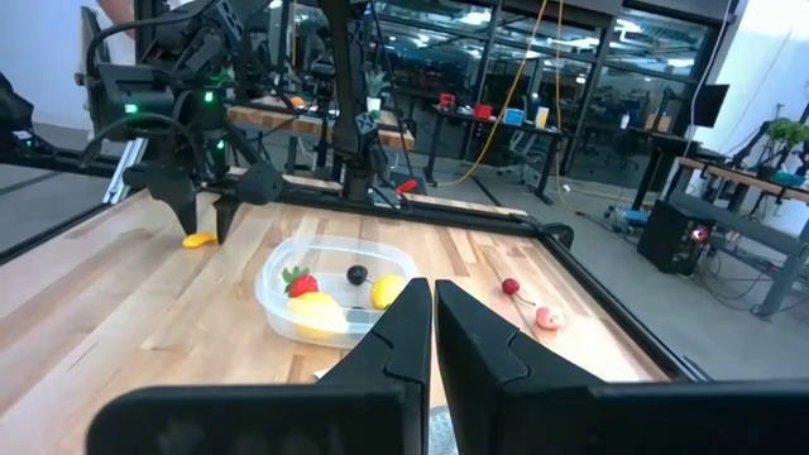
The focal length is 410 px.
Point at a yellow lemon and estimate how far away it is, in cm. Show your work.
Location: (321, 322)
Opposite edges: (309, 293), (326, 338)
Size in pixels = sqrt((326 - 309)^2 + (338 - 293)^2) = 48 px
Real size ≈ 4.8 cm
Distance from the camera = focal length * real size / size in pixels = 410 * 4.8 / 48 = 41.0 cm
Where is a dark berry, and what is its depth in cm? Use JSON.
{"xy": [358, 272], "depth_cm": 51.2}
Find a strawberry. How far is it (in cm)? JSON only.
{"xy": [301, 283], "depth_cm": 42.9}
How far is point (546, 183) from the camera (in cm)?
461.6
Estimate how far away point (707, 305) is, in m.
2.69
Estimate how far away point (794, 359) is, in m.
2.21
